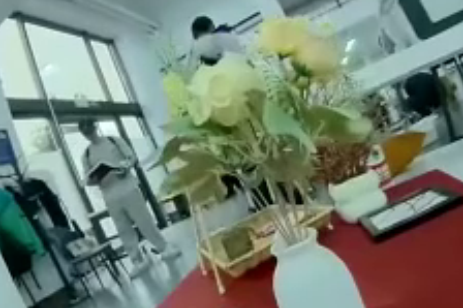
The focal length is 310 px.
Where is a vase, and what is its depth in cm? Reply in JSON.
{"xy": [319, 288], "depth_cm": 20.2}
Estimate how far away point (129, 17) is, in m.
5.599
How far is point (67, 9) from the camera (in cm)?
486.8
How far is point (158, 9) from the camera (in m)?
5.660
